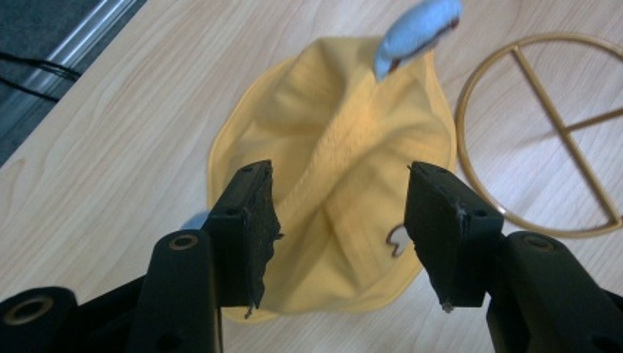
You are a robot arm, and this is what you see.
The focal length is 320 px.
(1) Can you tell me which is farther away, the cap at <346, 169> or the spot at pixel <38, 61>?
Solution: the spot at pixel <38, 61>
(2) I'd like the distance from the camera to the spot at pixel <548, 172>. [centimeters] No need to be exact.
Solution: ~24 centimeters
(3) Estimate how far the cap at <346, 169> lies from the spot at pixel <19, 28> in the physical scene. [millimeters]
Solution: ~1302 millimeters
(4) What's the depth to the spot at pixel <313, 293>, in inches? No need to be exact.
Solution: ~7 inches
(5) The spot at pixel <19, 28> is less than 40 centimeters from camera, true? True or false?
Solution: false
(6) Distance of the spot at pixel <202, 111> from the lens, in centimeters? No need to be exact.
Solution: ~27 centimeters
